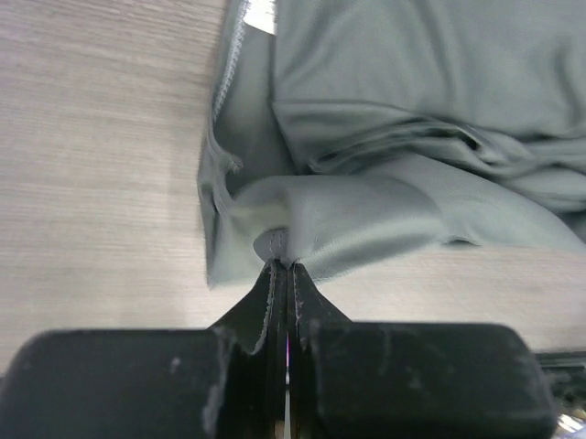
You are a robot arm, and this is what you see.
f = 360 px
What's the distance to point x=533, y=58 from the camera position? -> It's about 22.3 cm away.
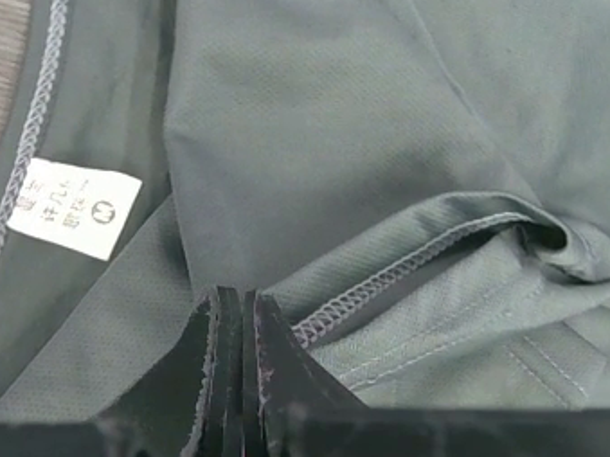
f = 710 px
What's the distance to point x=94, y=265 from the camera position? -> It's about 19.7 cm away.
